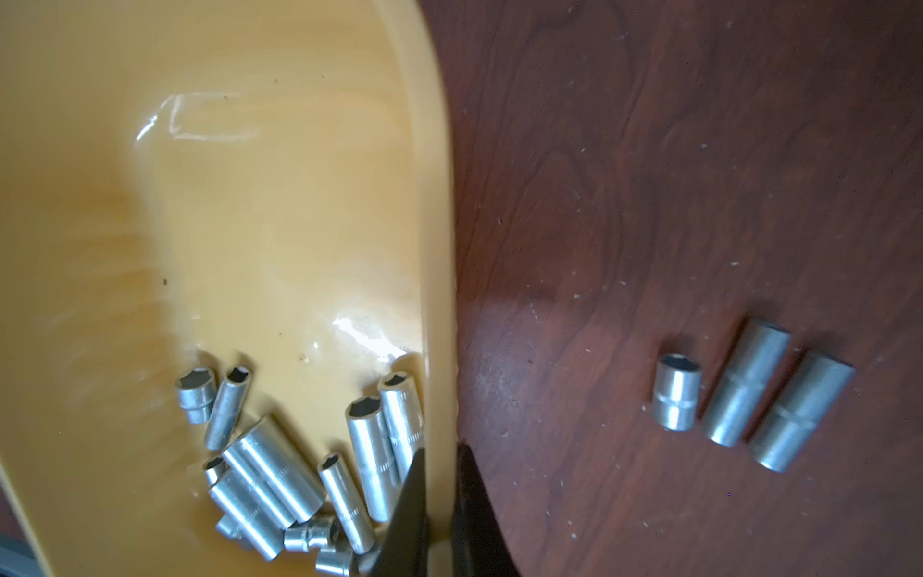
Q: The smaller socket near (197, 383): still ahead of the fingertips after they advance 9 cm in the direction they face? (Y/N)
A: N
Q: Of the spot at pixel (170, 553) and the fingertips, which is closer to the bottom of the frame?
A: the spot at pixel (170, 553)
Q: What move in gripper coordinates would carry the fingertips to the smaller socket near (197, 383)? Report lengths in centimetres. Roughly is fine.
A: left 13 cm, then down 3 cm, then forward 7 cm
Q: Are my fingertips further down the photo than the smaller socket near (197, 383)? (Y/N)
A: Y
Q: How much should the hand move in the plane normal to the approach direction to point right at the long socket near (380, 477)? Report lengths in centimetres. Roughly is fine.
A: left 3 cm, then down 5 cm
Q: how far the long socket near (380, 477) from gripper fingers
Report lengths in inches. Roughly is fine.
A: approximately 3 in
